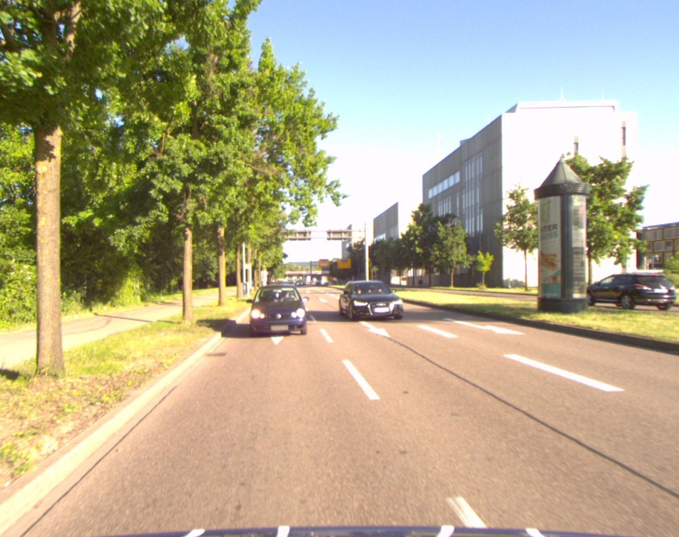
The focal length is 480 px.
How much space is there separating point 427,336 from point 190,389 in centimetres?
781

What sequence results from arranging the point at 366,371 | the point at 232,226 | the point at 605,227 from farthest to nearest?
the point at 605,227, the point at 232,226, the point at 366,371

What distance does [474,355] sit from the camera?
10.5 metres

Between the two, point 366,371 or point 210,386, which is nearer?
point 210,386

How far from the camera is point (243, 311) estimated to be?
75.6ft

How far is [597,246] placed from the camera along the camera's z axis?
35626 mm

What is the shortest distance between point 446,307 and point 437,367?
14204mm

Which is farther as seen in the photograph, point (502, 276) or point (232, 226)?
point (502, 276)

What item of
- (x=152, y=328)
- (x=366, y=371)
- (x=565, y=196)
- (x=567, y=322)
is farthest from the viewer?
(x=565, y=196)

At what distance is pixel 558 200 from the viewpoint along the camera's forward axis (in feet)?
56.3

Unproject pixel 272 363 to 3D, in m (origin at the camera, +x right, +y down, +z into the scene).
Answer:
(-1.42, 1.94, 9.72)

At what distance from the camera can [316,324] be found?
60.2 ft

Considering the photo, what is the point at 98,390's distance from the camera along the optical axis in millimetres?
6487

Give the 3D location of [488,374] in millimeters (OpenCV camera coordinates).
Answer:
(2490, 1830, 8591)

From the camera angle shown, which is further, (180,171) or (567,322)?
(567,322)

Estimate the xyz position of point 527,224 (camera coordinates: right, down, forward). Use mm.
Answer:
(17575, -4138, 49024)

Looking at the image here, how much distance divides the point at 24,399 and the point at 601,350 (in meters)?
10.9

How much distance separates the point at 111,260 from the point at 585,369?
19708 mm

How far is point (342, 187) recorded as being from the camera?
24.0 meters

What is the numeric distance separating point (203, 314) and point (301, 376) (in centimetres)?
1482

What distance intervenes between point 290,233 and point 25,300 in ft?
104

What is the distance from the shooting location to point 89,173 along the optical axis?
904 centimetres

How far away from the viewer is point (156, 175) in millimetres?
12860
